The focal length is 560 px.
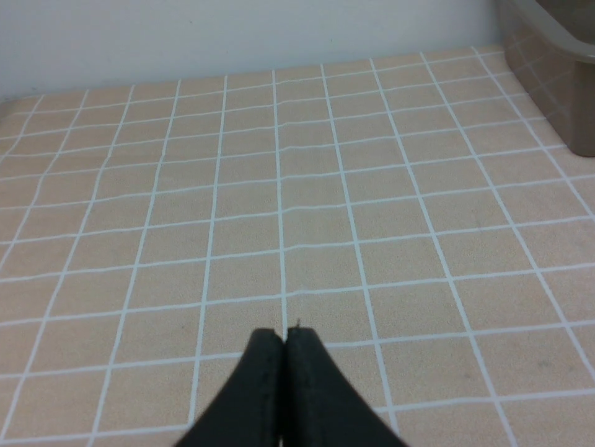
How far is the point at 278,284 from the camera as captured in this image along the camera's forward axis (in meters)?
0.34

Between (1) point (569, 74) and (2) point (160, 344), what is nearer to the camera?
(2) point (160, 344)

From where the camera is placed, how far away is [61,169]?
1.536ft

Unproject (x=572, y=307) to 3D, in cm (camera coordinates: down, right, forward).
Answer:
(4.5, 14.7, 30.9)

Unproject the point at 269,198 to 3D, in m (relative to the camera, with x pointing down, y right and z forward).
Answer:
(-0.018, -0.021, 0.410)

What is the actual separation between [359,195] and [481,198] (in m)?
0.08

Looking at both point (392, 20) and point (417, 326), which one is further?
point (392, 20)

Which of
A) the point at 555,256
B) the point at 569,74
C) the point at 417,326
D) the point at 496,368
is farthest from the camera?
the point at 569,74

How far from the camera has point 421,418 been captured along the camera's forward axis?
0.874 feet

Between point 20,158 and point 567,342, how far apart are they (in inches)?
17.54

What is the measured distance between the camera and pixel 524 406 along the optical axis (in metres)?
0.27

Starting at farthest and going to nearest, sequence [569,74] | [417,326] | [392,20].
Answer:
[392,20], [569,74], [417,326]

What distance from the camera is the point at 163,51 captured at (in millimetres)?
574

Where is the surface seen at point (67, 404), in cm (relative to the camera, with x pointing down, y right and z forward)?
(9.5, -12.1, 29.0)

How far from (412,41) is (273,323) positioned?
0.37m

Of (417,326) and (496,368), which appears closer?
(496,368)

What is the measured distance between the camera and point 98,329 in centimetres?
32.8

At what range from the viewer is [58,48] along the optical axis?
570mm

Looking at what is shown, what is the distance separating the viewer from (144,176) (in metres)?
0.45

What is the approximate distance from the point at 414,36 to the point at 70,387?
0.45 m

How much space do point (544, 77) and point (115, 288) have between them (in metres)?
0.34

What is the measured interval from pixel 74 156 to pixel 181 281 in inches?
8.01

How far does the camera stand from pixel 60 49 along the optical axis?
0.57 meters
